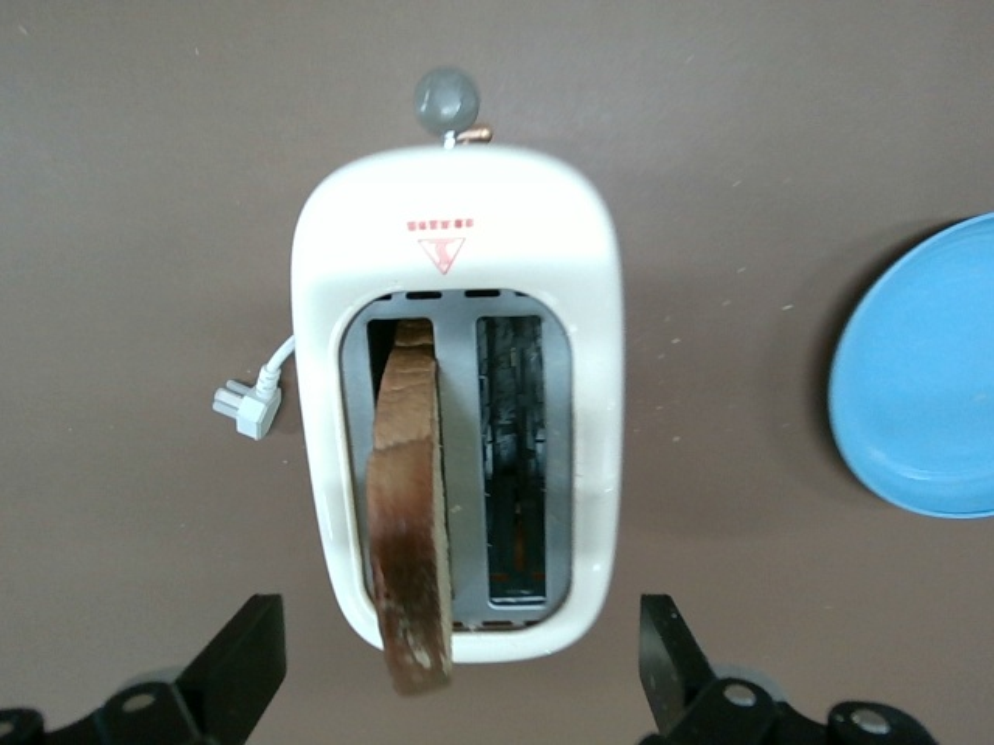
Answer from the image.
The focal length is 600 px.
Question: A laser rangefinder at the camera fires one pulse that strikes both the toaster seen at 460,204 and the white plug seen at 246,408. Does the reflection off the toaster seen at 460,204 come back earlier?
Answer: Yes.

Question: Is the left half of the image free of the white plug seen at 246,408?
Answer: No.

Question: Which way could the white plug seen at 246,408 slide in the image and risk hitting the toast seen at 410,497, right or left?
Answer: Right.

